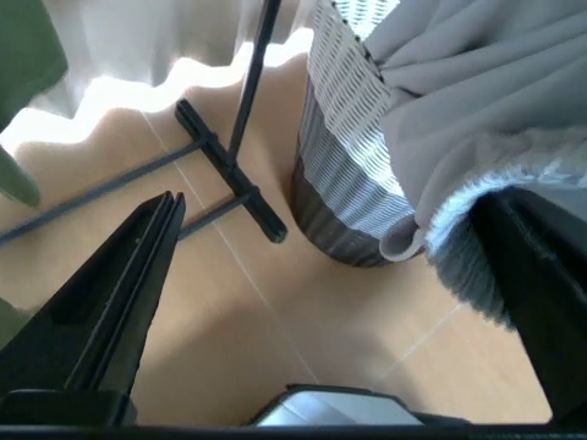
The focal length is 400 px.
Which of the two, point (378, 187) or point (362, 238), is further from the camera?
point (362, 238)

At what distance from the camera does point (367, 171) appear in cm? Leave out the unit.
58

Estimate the real-world distance between point (367, 171) and point (346, 121). Give it in cm. Leave out the unit.
8

What margin of depth does point (346, 121) have over point (119, 259) in cm? Leave out the unit.
42

Which one's further back, point (513, 348) or point (352, 204)?
point (513, 348)

